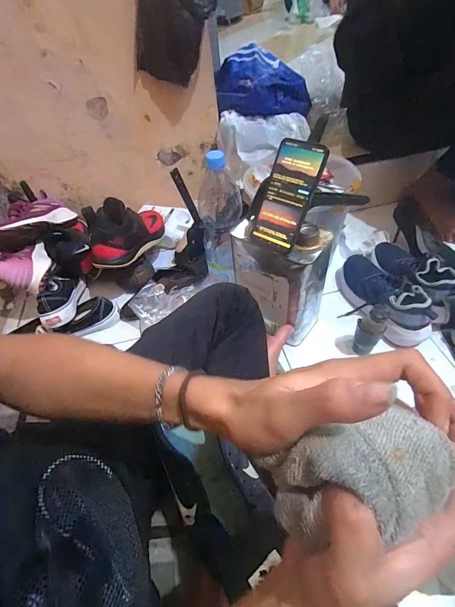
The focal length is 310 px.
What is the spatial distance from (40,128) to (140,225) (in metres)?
0.33

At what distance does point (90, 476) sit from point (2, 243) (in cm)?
59.9

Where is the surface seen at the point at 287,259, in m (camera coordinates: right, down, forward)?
(0.098, -0.072, 0.504)

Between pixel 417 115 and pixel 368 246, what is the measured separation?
382mm

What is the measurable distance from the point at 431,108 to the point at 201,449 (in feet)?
3.23

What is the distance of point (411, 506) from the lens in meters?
0.15

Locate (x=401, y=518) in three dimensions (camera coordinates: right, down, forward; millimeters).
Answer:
(81, 100, 144)

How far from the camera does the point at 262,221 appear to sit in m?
0.52

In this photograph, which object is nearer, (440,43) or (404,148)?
(440,43)

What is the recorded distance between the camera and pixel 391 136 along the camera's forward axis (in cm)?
89.6

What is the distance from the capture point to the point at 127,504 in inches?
13.45

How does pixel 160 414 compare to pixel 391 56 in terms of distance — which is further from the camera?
pixel 391 56

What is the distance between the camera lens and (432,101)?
79.3cm

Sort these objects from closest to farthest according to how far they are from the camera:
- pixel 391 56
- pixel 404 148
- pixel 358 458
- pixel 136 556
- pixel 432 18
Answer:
pixel 358 458 < pixel 136 556 < pixel 432 18 < pixel 391 56 < pixel 404 148

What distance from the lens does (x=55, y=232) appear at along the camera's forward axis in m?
0.74

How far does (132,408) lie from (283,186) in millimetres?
399

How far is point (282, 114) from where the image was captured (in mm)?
786

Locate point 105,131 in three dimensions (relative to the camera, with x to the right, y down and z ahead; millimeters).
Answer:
(-314, -443, 799)

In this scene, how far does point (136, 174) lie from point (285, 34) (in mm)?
1628

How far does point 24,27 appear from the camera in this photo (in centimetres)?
59.3

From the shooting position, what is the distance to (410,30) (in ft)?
2.28

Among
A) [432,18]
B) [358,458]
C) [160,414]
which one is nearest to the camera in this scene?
[358,458]

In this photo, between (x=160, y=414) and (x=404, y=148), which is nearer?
(x=160, y=414)
